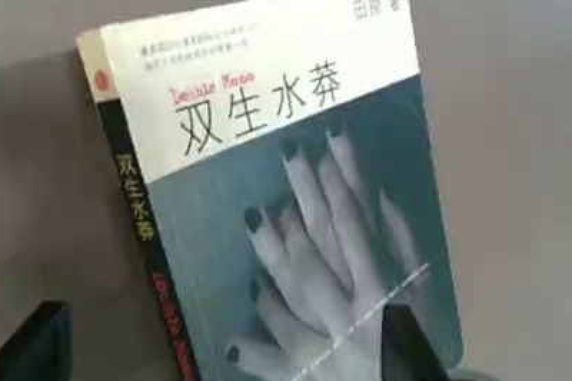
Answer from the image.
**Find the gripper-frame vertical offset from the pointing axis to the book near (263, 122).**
You'd move 48 mm up.

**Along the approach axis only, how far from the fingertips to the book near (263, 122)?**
Something like 61 mm.

